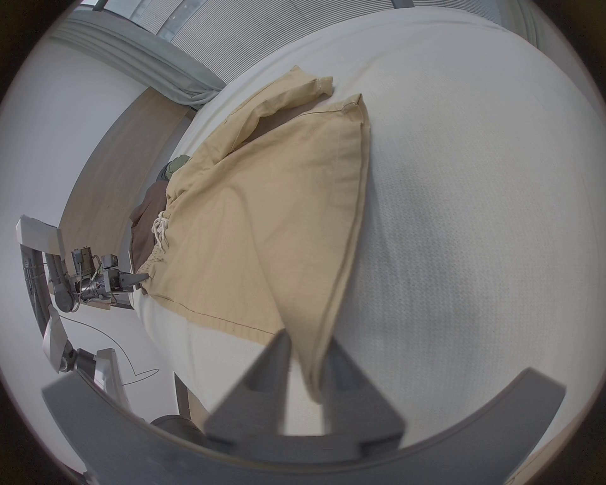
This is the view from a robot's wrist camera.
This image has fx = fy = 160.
Input: How much distance separates the camera from the spot at pixel (x=193, y=289) (centimetres)?
Output: 20
Input: How much distance separates the camera from the spot at pixel (x=265, y=242) (centimetres)?
Output: 14
Input: How much distance separates the camera from the spot at pixel (x=258, y=287) (centimetres)?
Output: 14
